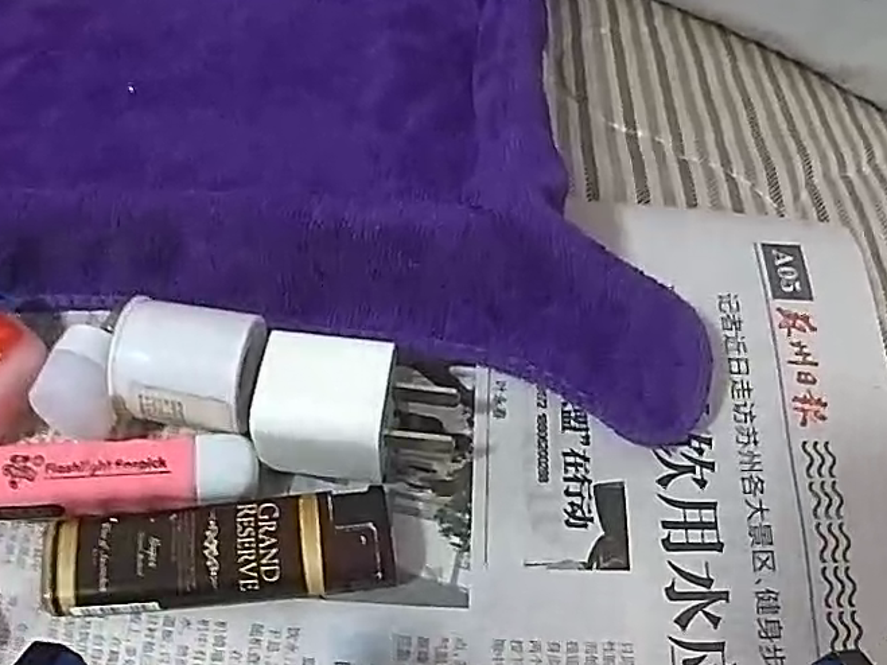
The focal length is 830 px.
Q1. Sliding the white bottle at [181, 361] straight sideways in the image until it meets the white plug adapter, which direction would it travel: right or left?
A1. Right

Q2. Of the white plug adapter or the white bottle at [181, 361], which one would someone be wrong to call the one on the left in this photo?
A2. The white plug adapter

Q3. Pushing the dark bottle at [221, 557] leftward: does that bring it nearer the image centre?
A3. No

Q4. Measuring distance in pixels from the image's bottom edge, which of the dark bottle at [221, 557] or the white plug adapter is closer?
A4. The dark bottle

